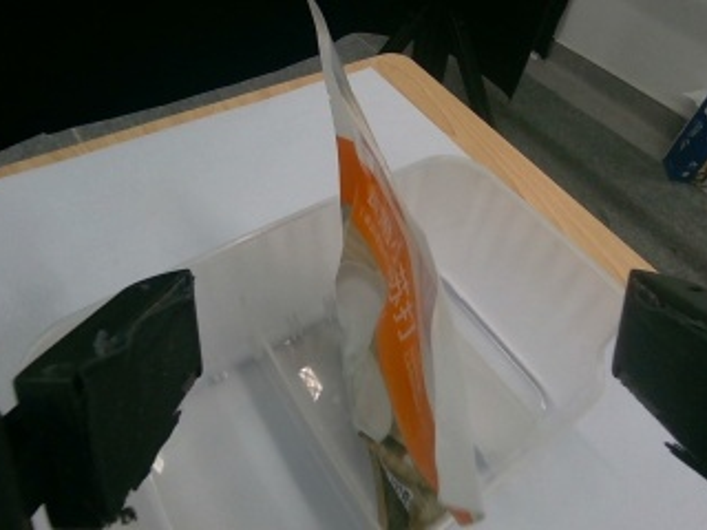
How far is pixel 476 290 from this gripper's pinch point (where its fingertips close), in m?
0.205

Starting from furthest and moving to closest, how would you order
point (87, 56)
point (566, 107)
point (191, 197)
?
point (566, 107), point (87, 56), point (191, 197)

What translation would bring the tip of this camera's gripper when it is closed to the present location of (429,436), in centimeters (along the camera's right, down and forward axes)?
(1.1, 4.5, 3.1)

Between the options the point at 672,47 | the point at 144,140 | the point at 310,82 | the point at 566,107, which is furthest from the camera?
the point at 566,107

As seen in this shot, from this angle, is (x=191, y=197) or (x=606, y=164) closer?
(x=191, y=197)

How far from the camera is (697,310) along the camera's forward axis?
0.073 m

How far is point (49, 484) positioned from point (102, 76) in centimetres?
104.5

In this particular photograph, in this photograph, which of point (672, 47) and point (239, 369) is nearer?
point (239, 369)

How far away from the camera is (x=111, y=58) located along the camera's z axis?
35.61 inches

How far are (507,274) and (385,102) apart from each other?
23.3 centimetres

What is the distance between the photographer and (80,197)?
1.156ft

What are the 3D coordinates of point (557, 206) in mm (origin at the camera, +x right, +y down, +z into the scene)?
(173, -49, 400)

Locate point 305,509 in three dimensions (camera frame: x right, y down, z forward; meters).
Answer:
(-0.023, 0.122, 0.239)

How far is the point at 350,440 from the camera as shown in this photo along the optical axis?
25.7cm

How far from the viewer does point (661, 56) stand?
4.463 ft

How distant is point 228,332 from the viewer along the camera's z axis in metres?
0.259

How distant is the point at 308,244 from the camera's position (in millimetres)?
249

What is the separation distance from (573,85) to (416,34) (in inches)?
24.34

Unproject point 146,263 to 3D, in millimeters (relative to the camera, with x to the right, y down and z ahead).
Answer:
(-137, -1, 321)

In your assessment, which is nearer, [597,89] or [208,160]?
[208,160]

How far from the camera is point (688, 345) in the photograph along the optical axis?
7.3 cm

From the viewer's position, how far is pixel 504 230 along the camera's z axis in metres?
0.263

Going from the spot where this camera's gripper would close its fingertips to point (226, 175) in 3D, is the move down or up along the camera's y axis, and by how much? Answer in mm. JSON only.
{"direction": "up", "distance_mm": 75}

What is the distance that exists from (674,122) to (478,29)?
2.153 ft

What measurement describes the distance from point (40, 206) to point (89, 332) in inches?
13.30

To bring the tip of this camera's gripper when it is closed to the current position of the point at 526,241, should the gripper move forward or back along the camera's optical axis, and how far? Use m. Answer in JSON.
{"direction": "forward", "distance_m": 0.140}

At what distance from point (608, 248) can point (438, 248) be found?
0.508 feet
